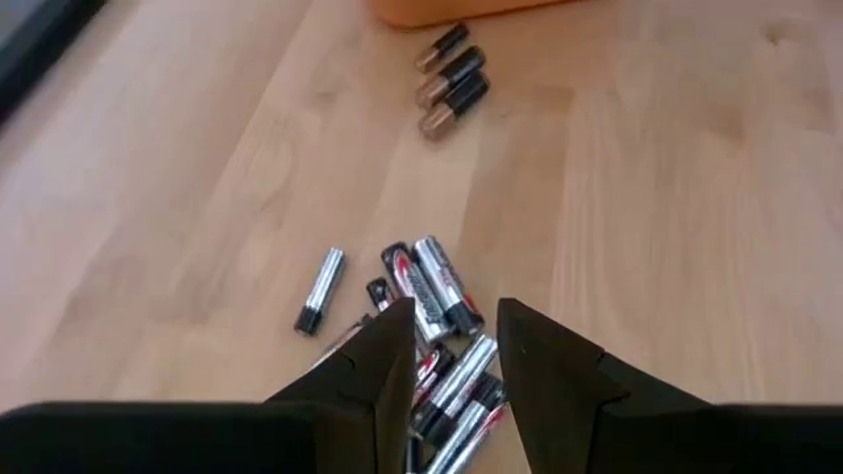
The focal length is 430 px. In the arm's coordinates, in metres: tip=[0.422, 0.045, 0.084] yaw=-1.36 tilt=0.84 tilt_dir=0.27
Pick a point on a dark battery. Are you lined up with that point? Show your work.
Dark battery: at (455, 298)
Where the gripper would land, going straight down: (462, 373)
Error right in the picture ≈ -0.001 m
Error up in the picture ≈ 0.032 m
Picture right, in the arm's axes = (cos(yaw), sin(yaw)) = (cos(-1.36), sin(-1.36)) = (0.209, -0.978)
Picture up, in the arm's axes = (-sin(yaw), cos(yaw)) = (0.978, 0.209)
Move = error right * picture right + error up * picture up = -0.001 * (0.209, -0.978) + 0.032 * (0.978, 0.209) = (0.031, 0.008) m
Goal = tip + move = (0.422, 0.045) + (0.031, 0.008) = (0.453, 0.053) m
Distance to move = sqrt(0.031^2 + 0.008^2) = 0.032 m
Lined up (within 0.02 m)? 0.032 >= 0.02, so no
